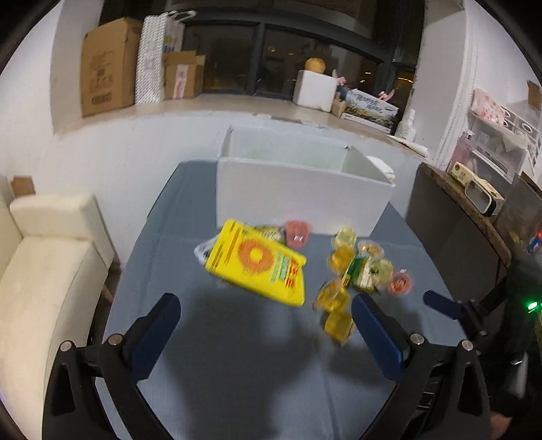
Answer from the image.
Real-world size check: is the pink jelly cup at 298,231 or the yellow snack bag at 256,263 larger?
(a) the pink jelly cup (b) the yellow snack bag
b
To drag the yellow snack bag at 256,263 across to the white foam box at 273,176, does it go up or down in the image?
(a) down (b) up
b
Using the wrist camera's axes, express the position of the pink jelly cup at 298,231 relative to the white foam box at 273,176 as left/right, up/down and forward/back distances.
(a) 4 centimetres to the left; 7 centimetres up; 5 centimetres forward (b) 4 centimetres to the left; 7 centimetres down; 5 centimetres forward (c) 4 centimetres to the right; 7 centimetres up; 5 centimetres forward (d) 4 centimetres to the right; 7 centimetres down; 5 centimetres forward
d
